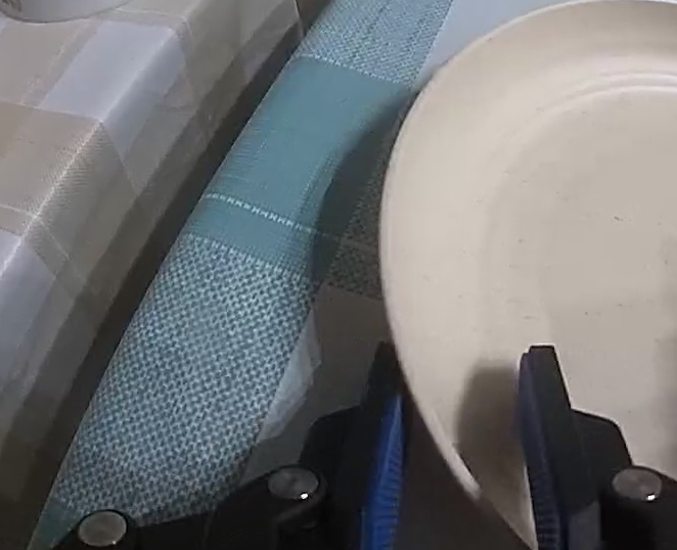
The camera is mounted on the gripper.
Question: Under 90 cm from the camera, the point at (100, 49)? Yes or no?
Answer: yes

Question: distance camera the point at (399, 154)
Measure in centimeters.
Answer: ~15.0 cm

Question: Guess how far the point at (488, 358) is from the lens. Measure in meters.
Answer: ~0.144 m

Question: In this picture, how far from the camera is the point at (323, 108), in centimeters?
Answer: ~20.5 cm

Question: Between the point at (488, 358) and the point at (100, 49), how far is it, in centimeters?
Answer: ~34.3 cm

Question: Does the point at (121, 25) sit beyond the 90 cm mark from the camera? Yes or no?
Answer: no

